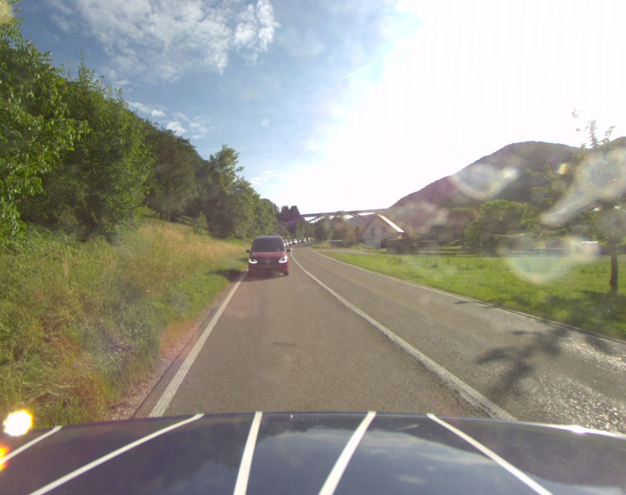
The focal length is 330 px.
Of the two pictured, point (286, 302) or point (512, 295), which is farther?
point (512, 295)

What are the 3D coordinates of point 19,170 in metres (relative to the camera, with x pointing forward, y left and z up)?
(7.62, 7.72, 2.03)

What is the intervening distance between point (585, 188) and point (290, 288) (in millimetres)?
11364

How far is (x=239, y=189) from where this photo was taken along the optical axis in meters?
44.0

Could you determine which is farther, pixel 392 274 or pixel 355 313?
pixel 392 274

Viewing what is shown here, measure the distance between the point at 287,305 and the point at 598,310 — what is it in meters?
7.52

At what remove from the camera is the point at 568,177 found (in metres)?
14.7

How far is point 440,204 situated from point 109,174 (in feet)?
268

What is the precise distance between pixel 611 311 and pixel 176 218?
65.6 meters

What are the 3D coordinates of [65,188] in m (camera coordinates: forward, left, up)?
(11.02, 9.18, 2.17)

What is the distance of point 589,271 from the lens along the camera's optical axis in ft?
65.7

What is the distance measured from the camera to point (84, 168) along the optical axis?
39.6 feet

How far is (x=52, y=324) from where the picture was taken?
4765 millimetres

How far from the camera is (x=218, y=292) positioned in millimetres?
10023

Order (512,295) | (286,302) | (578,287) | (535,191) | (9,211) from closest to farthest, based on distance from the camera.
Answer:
(9,211) < (286,302) < (512,295) < (578,287) < (535,191)

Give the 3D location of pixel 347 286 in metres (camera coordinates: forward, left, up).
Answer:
(12.01, -1.06, -1.36)

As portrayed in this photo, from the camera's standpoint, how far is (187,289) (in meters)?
9.53

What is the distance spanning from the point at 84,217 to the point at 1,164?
5.55 metres

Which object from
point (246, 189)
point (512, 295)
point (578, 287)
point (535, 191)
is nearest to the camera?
point (512, 295)

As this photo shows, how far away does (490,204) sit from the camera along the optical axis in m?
64.7

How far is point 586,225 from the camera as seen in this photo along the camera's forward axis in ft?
43.2

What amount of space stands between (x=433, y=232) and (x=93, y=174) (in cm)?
7692

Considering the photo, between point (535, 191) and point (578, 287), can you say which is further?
point (535, 191)
